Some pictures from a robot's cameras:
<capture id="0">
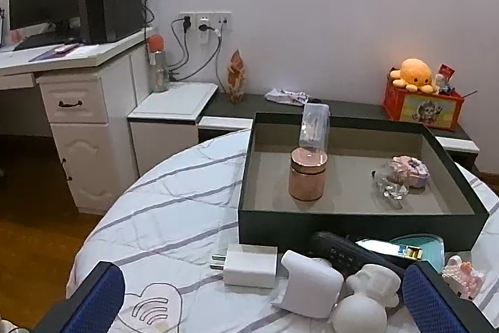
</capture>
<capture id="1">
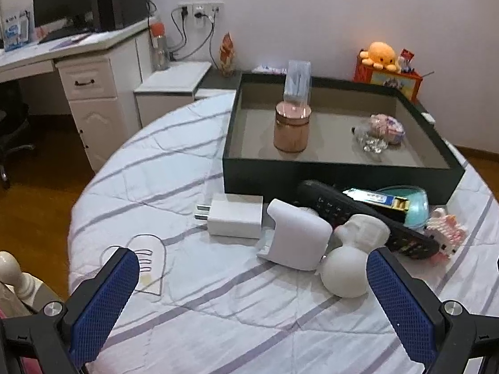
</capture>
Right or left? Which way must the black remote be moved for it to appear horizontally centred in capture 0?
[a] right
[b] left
b
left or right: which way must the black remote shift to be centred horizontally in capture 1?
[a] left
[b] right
a
